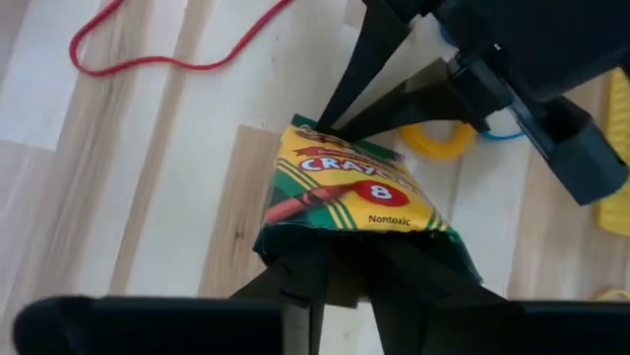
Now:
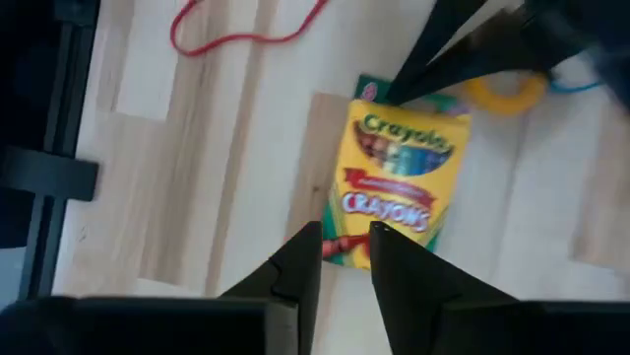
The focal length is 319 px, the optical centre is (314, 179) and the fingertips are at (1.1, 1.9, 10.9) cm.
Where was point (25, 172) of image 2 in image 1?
out of view
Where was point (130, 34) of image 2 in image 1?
[18, 39]
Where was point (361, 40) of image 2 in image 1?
[295, 77]
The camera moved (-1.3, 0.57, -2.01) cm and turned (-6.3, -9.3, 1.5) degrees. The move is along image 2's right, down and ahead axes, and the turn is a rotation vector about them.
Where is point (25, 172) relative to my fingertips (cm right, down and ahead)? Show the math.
Match in image 1: out of view, so can't triangulate
Estimated depth ~ 19.6 cm
Right of the camera ~ -18.0 cm
Down from the camera ~ -0.5 cm
Offset = (right, down, depth) - fingertips = (-18.0, -0.5, 19.6) - (1.1, 1.9, 10.9) = (-19.1, -2.4, 8.7) cm
Would closing now pinch that exact spot? no
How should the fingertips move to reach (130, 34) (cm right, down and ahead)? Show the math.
Match in image 1: (18, 39)
Lens distortion: small
Corrected for the turn = (18, 39) rotated by (6.3, 9.3, -1.5) degrees = (87, 23)
Parallax in x = 87 - 130 = -43 px
Pixels from centre = 87 - 314 = -227 px
Depth = (focal length * move right - pixels from centre * move ahead) / parallax = (319 * (-1.3) - (-227) * (-2.01)) / (-43) = (-414.7 - 456.27) / (-43) = -870.97 / (-43) = 20.3 cm
Right of the camera ~ -11.9 cm
Down from the camera ~ -9.4 cm
Offset = (right, down, depth) - fingertips = (-11.9, -9.4, 20.3) - (1.1, 1.9, 10.9) = (-13.0, -11.3, 9.4) cm
Would closing now pinch that exact spot? no
